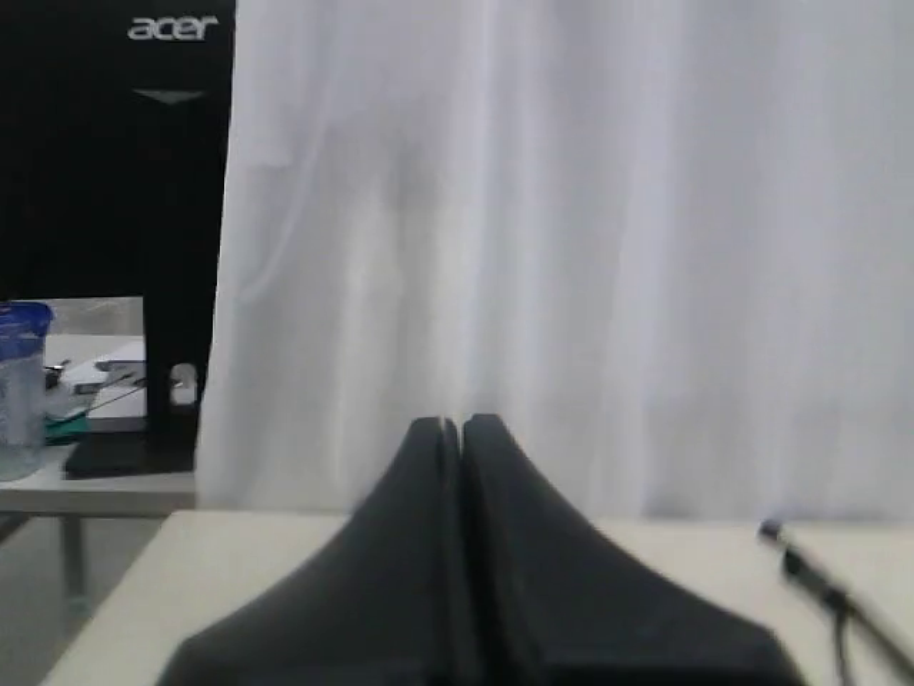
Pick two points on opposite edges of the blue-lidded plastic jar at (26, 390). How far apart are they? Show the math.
True size ~ 18.1 cm
Edges: (26, 303), (26, 475)
Size in the image = 475 - 303 = 172 px
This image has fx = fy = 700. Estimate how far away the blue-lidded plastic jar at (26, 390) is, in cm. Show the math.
Distance = focal length * true size / size in the image = 700 * 18.1 / 172 = 73.7 cm
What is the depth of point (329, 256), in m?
0.651
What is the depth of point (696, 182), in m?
0.678
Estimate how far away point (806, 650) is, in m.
0.551
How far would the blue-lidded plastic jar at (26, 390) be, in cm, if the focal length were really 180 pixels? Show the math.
Distance = focal length * true size / size in the image = 180 * 18.1 / 172 = 18.9 cm
